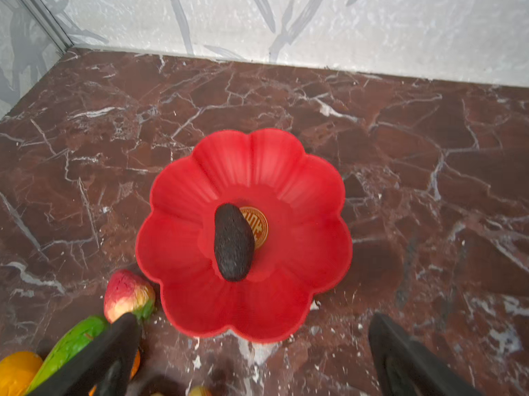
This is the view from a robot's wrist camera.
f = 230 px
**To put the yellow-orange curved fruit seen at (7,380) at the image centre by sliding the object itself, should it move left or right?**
right

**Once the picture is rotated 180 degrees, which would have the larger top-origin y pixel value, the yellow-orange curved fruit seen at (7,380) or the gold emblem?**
the gold emblem

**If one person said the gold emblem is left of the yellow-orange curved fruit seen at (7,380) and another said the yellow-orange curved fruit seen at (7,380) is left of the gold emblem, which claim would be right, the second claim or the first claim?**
the second claim

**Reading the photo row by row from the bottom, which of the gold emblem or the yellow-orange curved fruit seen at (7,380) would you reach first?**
the yellow-orange curved fruit

